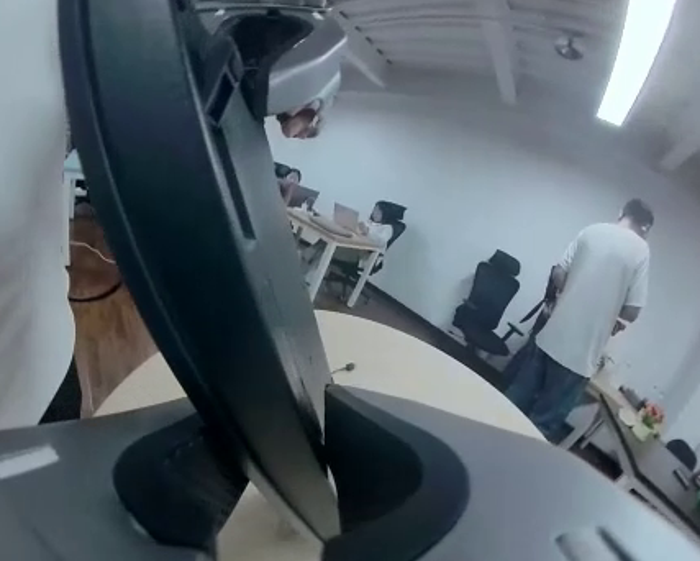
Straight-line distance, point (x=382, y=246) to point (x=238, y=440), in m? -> 2.29
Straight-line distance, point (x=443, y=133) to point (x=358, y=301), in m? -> 2.05
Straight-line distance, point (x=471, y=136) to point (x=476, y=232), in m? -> 1.01
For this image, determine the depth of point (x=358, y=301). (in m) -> 2.55
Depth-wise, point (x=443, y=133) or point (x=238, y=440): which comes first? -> point (x=238, y=440)
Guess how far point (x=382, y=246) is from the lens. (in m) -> 2.30
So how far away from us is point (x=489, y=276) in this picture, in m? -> 2.28
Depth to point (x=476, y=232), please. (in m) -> 2.44
